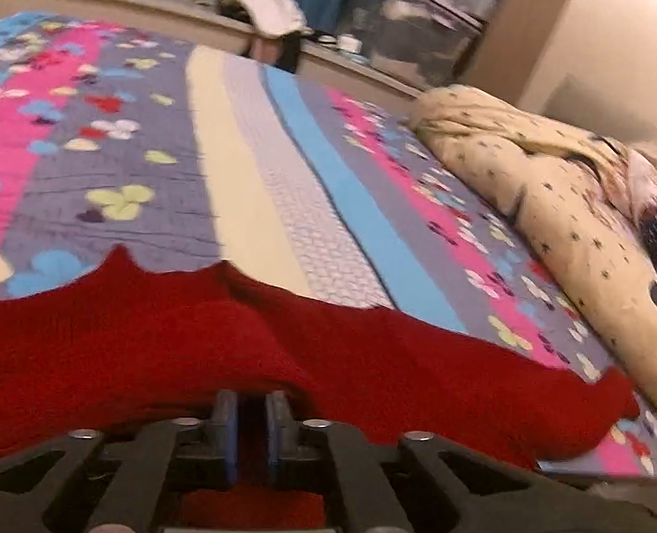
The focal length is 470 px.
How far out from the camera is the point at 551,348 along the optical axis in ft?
2.124

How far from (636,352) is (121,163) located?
2.919 ft

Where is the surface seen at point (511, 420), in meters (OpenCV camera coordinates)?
(0.171, 0.135, 0.388)

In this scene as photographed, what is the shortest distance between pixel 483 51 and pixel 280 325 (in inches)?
86.79

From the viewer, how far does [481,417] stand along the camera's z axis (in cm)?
38.2

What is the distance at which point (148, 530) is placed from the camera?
0.182 feet

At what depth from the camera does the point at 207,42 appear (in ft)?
5.526

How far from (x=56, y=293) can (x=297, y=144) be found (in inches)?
24.35

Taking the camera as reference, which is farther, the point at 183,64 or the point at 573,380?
the point at 183,64

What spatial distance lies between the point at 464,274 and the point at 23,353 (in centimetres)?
60.9

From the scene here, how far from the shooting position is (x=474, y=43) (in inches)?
83.22

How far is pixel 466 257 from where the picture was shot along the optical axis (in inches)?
30.31

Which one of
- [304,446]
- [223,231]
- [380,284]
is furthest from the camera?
[380,284]

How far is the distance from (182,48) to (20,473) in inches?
49.68

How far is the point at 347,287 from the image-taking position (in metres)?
0.499

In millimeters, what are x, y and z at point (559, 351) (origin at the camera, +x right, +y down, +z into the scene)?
(363, 125, 658)

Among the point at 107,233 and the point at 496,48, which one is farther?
the point at 496,48

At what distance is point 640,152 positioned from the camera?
1.338m

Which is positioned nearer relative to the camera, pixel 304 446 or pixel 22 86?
pixel 304 446

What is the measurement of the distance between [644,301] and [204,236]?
2.628ft

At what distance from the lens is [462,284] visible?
65.9 centimetres

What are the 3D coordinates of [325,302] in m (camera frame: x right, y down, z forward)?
(-0.002, 0.035, 0.457)

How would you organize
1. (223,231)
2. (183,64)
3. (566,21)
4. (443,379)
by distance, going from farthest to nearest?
(566,21), (183,64), (223,231), (443,379)
